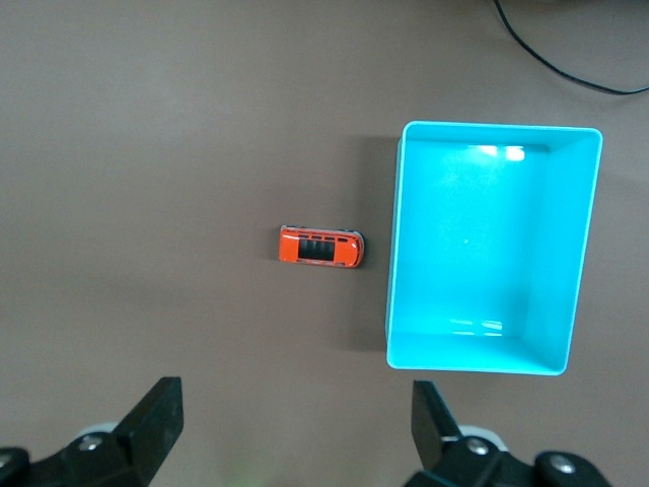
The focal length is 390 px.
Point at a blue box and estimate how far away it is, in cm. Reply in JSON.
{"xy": [494, 198], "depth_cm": 58.1}
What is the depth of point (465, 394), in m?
0.638
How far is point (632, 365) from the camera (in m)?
0.621
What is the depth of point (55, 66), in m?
0.567
